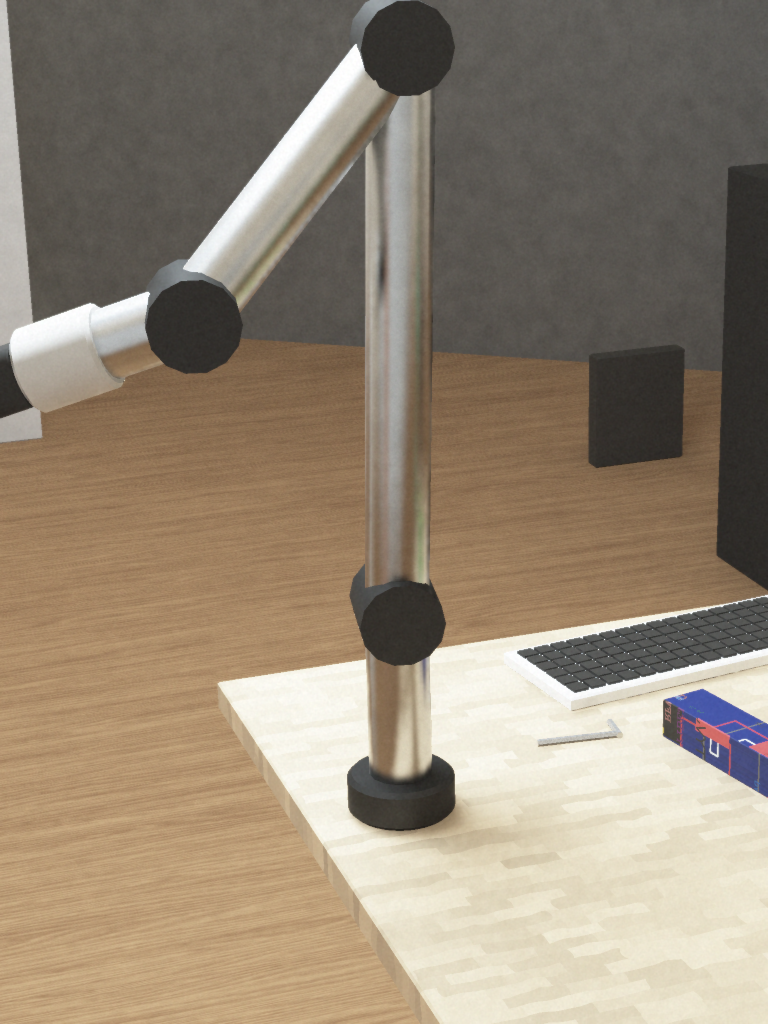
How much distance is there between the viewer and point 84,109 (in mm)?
6028

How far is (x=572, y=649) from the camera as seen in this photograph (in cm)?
201.7

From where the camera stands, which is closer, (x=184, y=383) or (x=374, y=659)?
(x=374, y=659)

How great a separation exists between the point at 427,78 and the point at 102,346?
313mm

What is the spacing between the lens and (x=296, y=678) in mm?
2008

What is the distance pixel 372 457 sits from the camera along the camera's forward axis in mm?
1621

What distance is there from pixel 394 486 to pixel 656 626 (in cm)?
54.2

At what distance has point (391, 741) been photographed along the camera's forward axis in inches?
66.63

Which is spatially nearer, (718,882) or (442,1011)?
(442,1011)

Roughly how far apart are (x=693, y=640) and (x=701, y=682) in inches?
2.67

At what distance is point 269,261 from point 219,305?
5.9 cm

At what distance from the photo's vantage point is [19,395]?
59.43 inches

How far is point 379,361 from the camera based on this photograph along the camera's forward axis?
5.221ft

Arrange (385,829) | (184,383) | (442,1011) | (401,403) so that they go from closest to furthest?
(442,1011), (401,403), (385,829), (184,383)

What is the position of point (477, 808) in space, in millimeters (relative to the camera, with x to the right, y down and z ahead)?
(80, 254, 1736)

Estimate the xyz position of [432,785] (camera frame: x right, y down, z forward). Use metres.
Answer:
(0.041, 0.230, 1.702)

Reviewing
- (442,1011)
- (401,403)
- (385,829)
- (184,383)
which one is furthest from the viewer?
(184,383)

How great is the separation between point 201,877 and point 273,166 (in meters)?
1.694

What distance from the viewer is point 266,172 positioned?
4.911 feet

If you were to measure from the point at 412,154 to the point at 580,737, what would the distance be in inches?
23.39

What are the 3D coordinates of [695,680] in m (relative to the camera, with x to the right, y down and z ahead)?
(0.303, 0.164, 1.973)

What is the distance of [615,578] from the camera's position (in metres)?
4.103
